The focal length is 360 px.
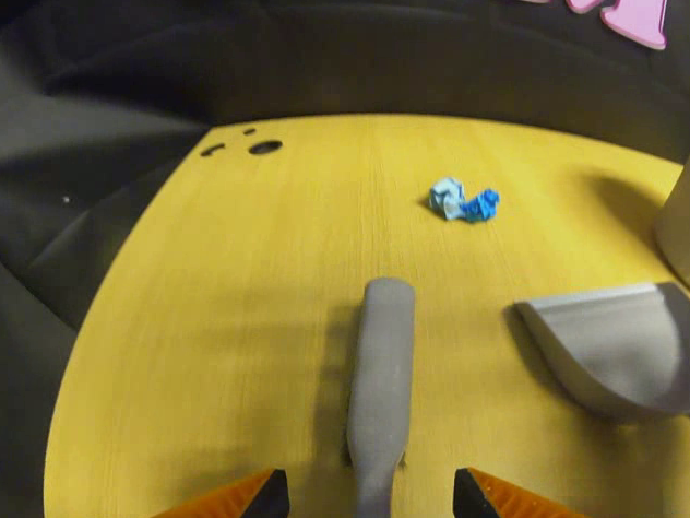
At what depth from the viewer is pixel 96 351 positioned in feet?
0.837

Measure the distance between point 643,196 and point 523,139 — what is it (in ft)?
0.754

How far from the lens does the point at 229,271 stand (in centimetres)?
31.7

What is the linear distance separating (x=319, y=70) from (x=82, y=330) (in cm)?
50.6

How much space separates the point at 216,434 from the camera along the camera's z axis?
0.202 metres

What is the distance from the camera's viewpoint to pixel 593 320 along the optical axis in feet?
0.801

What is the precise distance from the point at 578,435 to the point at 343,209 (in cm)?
32.8

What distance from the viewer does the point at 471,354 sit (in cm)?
23.7

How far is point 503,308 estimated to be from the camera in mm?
267

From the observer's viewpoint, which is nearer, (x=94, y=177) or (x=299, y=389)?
(x=299, y=389)

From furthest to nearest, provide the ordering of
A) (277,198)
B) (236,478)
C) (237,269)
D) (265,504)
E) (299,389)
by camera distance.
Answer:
(277,198), (237,269), (299,389), (236,478), (265,504)

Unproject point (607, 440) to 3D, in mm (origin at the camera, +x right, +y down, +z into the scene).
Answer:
(192, 140, 167)

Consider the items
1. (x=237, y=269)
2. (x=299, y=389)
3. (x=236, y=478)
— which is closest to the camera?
(x=236, y=478)

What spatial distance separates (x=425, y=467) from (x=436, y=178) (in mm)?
363

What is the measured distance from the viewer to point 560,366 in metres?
0.206

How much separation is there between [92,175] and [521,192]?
63.5cm

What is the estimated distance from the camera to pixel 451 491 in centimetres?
16.3

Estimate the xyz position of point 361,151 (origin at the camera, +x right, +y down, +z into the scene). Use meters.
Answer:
(0.021, -0.177, 0.482)

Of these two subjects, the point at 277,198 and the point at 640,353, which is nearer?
the point at 640,353

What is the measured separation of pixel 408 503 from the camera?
0.523 ft

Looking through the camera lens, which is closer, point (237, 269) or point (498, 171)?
point (237, 269)

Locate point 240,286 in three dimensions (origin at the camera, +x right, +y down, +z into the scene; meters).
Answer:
(-0.093, 0.026, 0.302)

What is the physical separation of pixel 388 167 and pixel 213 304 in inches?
11.42
